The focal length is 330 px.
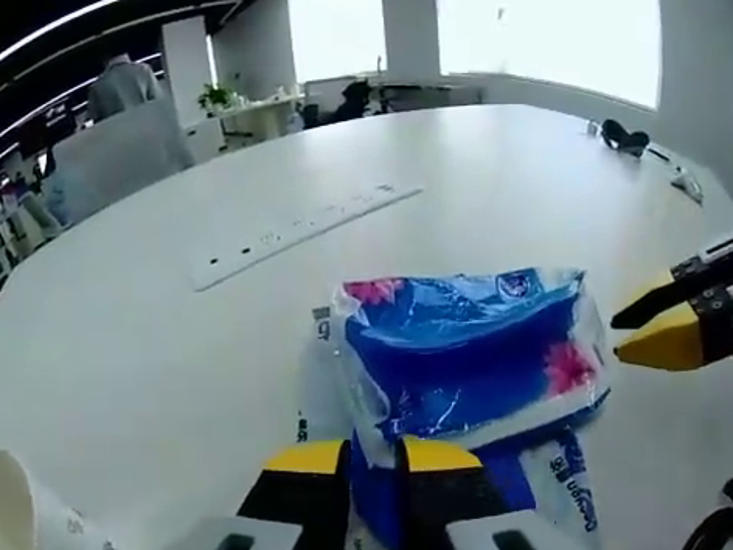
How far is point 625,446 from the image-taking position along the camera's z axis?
117mm

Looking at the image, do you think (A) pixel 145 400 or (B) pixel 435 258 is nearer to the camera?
(A) pixel 145 400

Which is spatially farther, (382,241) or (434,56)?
(434,56)

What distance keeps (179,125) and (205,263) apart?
0.881 metres

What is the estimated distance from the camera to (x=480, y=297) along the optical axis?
172mm

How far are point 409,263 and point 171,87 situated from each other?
5.480 m

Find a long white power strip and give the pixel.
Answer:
[302,221]

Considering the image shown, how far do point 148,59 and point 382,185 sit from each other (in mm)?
5806

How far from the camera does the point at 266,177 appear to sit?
0.516 metres

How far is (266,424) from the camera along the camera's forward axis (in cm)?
15.7

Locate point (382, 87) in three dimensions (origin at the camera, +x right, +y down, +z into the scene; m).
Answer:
(0.141, -1.585, 2.457)

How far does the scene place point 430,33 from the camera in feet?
7.043

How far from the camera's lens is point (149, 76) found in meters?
1.636

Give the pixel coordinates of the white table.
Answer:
(143, 337)

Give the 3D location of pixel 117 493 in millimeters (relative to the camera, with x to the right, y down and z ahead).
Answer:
(-141, 119, 113)

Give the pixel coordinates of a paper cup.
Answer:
(24, 536)

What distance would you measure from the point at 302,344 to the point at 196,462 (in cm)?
10.0

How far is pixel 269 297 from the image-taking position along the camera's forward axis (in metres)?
0.249

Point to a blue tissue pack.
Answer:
(471,345)

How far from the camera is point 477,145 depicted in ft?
2.013

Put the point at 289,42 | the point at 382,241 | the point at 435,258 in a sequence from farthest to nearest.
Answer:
the point at 289,42 > the point at 382,241 > the point at 435,258
